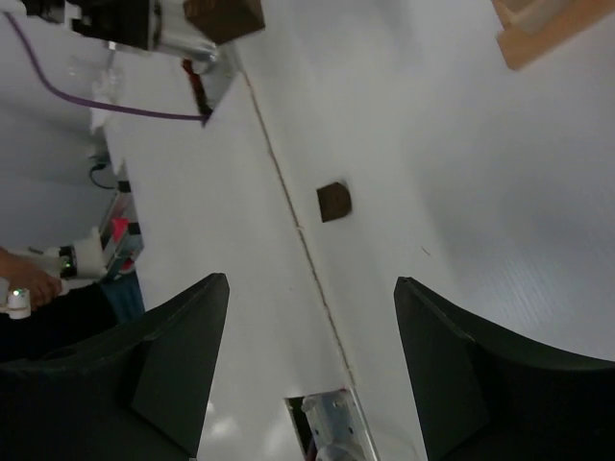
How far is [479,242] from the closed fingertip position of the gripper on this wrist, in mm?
182

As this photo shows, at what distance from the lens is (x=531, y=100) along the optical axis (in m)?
0.245

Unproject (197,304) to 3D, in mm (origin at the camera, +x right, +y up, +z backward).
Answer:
(-37, -22, -121)

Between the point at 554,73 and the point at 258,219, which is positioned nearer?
the point at 554,73

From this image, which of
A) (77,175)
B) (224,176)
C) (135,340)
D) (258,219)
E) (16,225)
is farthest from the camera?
(16,225)

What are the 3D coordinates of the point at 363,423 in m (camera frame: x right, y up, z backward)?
(0.050, -0.192, -0.385)

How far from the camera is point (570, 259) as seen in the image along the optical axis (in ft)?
0.778

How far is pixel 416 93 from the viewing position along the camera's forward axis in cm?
30.7

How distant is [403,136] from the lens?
0.321 metres

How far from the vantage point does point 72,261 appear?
3.299 feet

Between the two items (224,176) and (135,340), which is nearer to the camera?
(135,340)

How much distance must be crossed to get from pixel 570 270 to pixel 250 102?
15.37 inches

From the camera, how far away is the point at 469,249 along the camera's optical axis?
0.287 m

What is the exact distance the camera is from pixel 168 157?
69.1 centimetres

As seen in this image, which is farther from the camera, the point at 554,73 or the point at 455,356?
the point at 554,73

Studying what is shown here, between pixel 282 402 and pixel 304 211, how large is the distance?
25.0 cm

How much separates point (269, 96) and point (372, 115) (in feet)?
0.536

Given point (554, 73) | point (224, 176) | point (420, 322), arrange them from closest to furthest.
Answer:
point (420, 322)
point (554, 73)
point (224, 176)

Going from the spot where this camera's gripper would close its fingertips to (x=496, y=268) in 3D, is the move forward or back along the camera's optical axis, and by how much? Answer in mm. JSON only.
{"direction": "forward", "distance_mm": 124}

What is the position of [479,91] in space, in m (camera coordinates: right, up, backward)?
(0.118, 0.103, -0.270)

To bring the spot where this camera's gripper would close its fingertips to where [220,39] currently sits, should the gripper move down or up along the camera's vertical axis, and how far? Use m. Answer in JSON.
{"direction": "up", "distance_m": 0.125}

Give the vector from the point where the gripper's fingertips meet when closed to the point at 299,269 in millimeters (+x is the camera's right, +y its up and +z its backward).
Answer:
(-15, -17, -283)

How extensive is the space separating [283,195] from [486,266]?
24.1cm

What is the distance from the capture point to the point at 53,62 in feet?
2.980

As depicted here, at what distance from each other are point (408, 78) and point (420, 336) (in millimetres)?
253

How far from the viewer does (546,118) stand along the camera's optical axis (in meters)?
0.240

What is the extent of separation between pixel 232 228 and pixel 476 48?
1.234 ft
